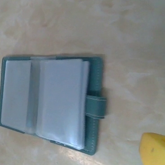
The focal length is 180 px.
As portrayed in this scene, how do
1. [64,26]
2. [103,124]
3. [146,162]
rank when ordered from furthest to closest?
1. [64,26]
2. [103,124]
3. [146,162]

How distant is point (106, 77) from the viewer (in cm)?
19.1

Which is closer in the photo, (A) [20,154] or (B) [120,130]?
(B) [120,130]

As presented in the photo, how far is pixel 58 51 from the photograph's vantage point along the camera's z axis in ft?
0.72

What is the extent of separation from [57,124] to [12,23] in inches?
6.59

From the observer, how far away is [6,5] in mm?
264

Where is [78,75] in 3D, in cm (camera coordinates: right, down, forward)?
(-0.4, -0.7, 19.0)

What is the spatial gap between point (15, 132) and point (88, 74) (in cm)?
14.4

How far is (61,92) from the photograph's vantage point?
0.20 metres

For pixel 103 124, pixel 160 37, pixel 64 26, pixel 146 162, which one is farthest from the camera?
pixel 64 26

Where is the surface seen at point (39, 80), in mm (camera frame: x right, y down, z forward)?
(-55, -3, 219)

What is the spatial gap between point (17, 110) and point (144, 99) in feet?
0.52

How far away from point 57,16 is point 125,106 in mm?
136

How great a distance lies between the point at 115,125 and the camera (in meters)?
0.19

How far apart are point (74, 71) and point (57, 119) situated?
59 millimetres

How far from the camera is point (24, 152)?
0.790 ft

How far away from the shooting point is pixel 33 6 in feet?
0.78

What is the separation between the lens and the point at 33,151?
0.23 m

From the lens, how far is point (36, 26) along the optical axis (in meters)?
0.23

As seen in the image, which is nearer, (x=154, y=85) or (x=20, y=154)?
(x=154, y=85)

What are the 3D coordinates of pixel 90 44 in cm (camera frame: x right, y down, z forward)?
(0.9, -4.3, 19.9)

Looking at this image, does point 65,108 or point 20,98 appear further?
point 20,98

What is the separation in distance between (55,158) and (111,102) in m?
0.10
